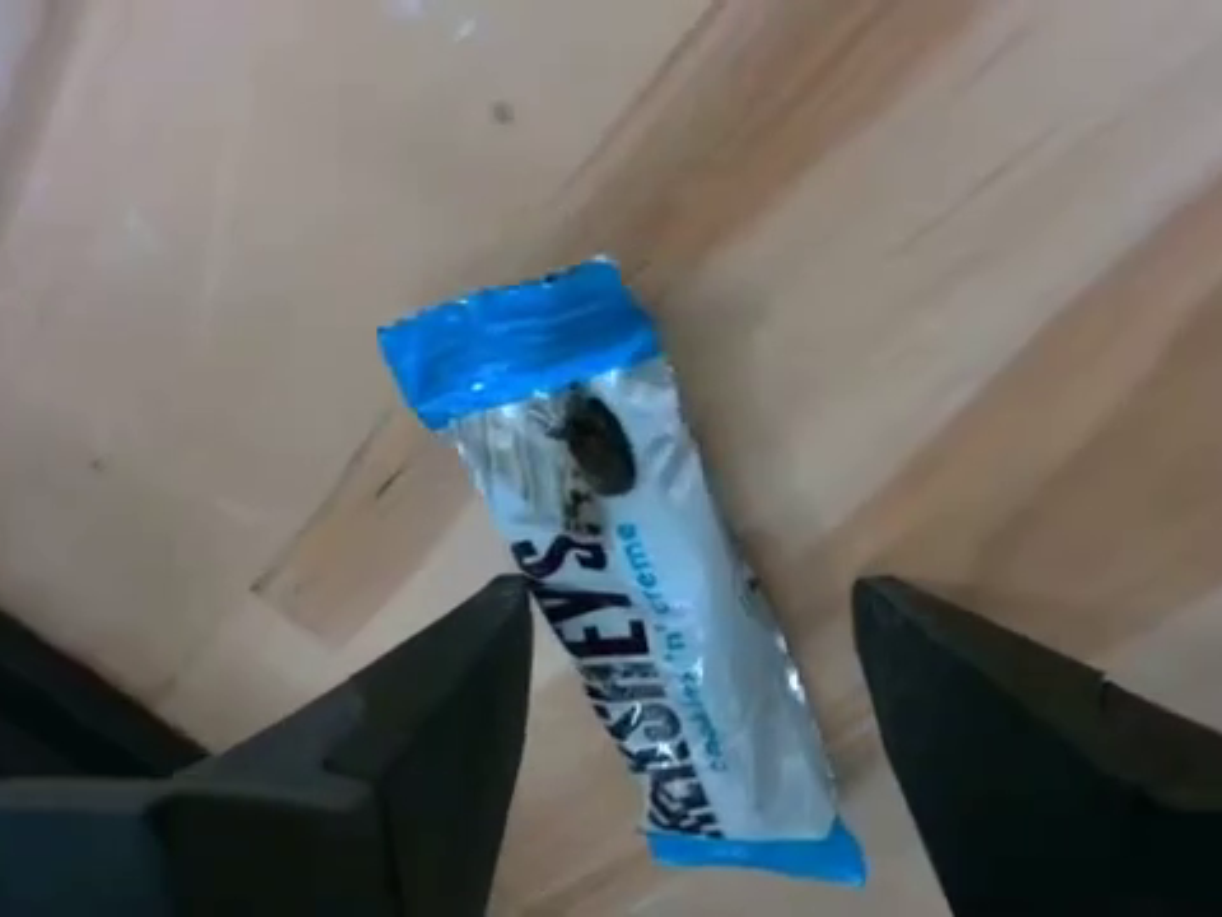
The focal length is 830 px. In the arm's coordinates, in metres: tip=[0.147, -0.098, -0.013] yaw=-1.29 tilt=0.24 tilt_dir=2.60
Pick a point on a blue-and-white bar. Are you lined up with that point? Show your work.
Blue-and-white bar: at (627, 592)
Spot straight below the gripper: (704, 609)
Error right in the image ≈ -0.008 m
Error up in the image ≈ 0.012 m
Image right, in the arm's axes = (cos(yaw), sin(yaw)) = (cos(-1.29), sin(-1.29)) = (0.277, -0.961)
Image up, in the arm's axes = (-sin(yaw), cos(yaw)) = (0.961, 0.277)
Move = error right × image right + error up × image up = -0.008 × (0.277, -0.961) + 0.012 × (0.961, 0.277) = (0.009, 0.011) m
Goal = tip + move = (0.147, -0.098) + (0.009, 0.011) = (0.156, -0.087) m
Length of the move = √(0.009² + 0.011²) = 0.014 m
Lined up (within 0.02 m)? 0.014 < 0.02, so yes
